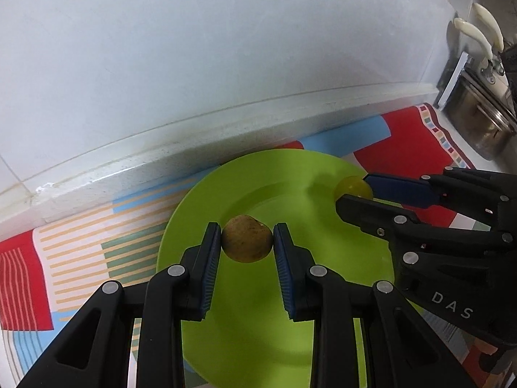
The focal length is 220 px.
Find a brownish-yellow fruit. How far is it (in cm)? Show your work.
Position in the image: (246, 239)
Endpoints: (224, 227), (268, 253)
Span in the image = sqrt((268 - 224)**2 + (253 - 227)**2) = 51 px
Physical span ~ 2.7 cm
Distance from the camera = focal length * physical span / span in the image = 220 * 2.7 / 51 = 11.6 cm
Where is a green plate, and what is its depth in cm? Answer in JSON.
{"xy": [246, 348], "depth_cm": 11.5}
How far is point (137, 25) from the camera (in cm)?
10.1
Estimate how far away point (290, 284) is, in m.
0.075
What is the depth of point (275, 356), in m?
0.112
